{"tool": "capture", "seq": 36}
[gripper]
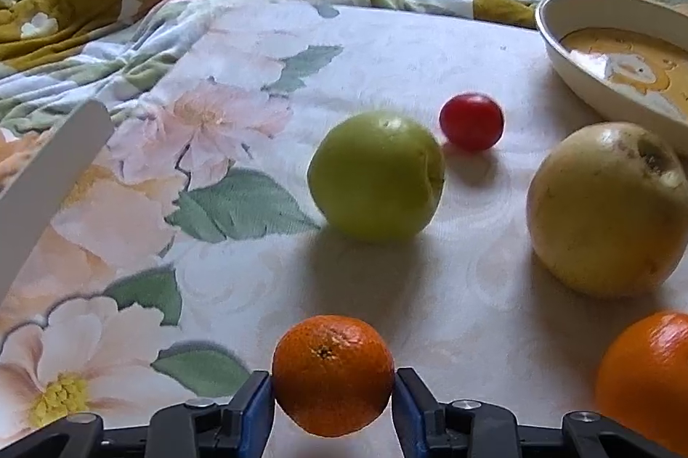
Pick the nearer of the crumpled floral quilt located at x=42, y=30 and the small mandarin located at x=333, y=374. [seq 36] The small mandarin is nearer the lens.
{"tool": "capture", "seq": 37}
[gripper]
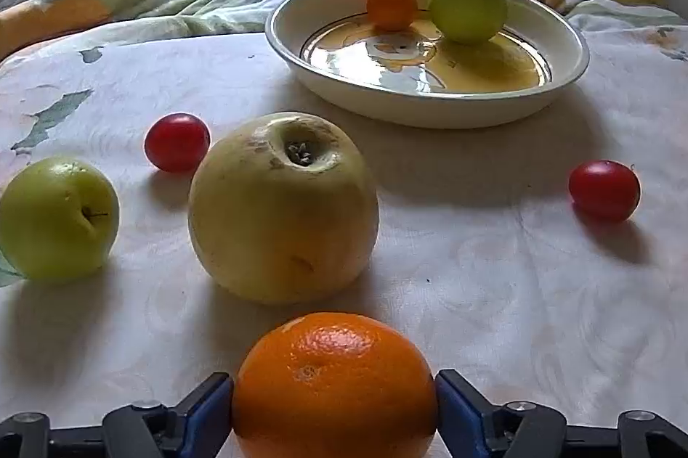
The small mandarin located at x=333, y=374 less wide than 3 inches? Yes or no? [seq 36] Yes.
